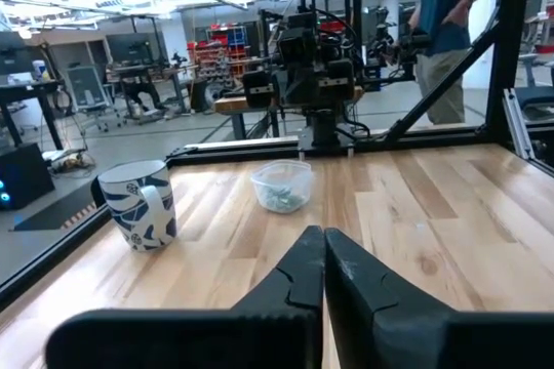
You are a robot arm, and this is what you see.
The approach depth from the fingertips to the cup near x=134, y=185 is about 28.1 cm.
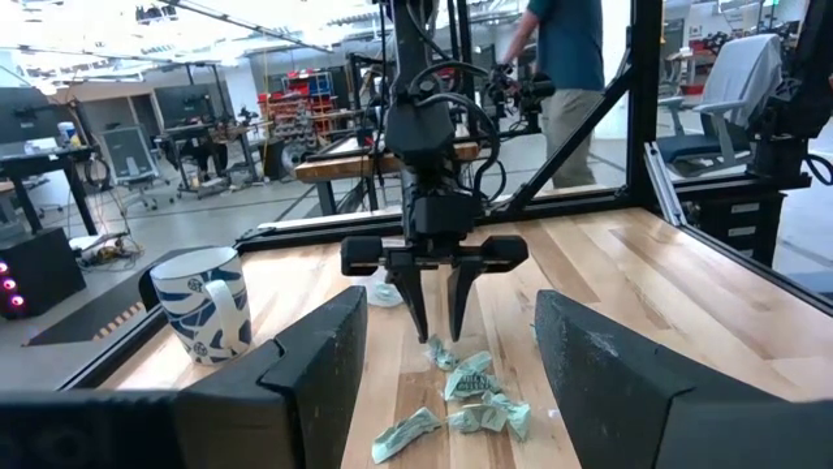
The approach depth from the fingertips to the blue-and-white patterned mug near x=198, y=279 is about 26.8 cm.
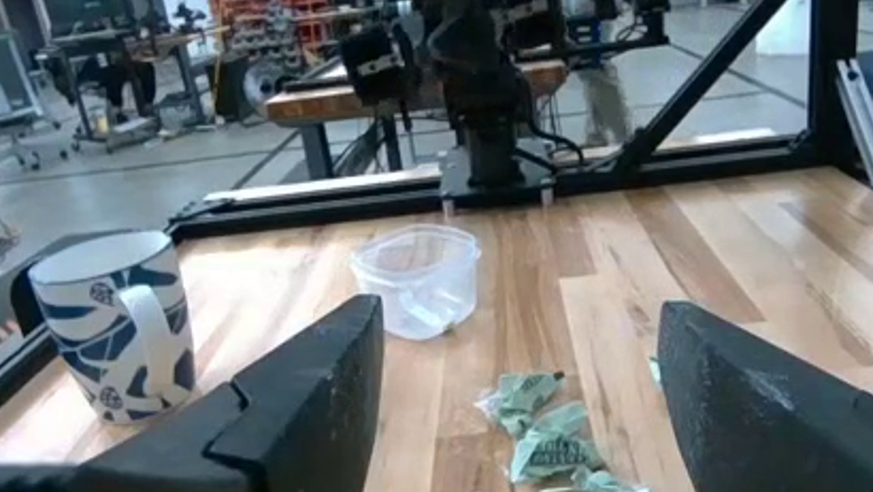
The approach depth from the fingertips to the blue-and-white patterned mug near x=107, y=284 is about 26.8 cm.
